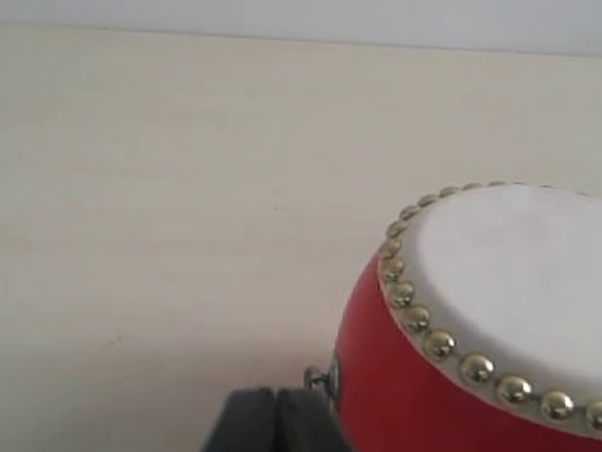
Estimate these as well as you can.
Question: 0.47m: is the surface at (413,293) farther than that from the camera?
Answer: no

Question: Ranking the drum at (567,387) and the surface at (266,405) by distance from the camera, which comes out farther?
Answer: the drum at (567,387)

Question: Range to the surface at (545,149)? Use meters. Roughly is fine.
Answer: 0.56m

